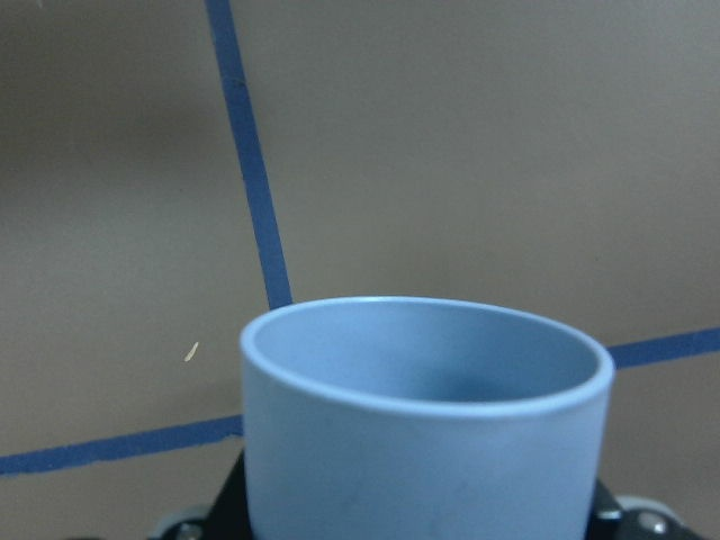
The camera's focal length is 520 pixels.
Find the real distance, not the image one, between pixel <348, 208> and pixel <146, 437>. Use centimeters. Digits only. 12.7
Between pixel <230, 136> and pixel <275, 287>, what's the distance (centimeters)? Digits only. 6.5
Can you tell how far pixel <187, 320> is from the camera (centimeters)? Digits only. 21.7
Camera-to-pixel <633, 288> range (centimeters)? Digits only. 21.4
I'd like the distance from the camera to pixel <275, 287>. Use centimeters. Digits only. 21.6
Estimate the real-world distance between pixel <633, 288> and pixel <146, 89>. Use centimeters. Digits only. 21.6
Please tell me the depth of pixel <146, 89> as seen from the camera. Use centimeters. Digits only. 21.5
